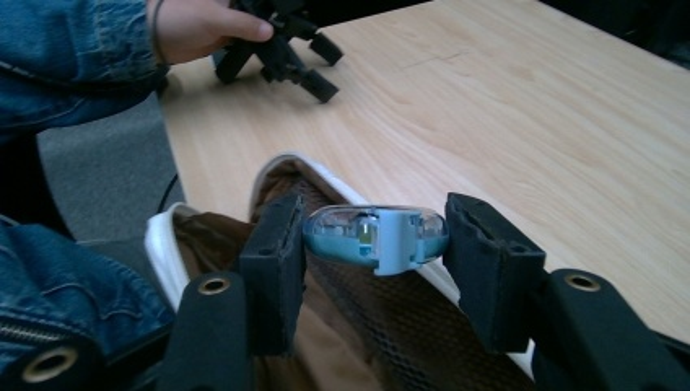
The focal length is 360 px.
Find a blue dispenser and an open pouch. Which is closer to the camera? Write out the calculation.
Blue dispenser: at (375, 237), depth ≈ 8.1 cm
Open pouch: at (202, 237), depth ≈ 20.2 cm
Depths: 8.1 < 20.2
Closer to the camera: blue dispenser
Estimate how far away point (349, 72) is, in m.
0.448
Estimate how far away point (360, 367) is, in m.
0.216
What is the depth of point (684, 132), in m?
0.365
